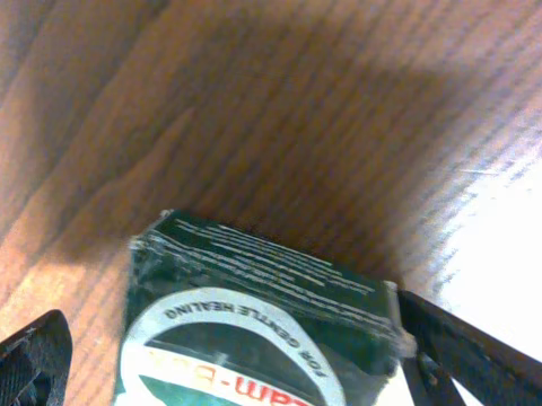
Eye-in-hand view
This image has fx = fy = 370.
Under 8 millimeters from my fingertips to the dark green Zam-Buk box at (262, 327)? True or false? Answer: False.
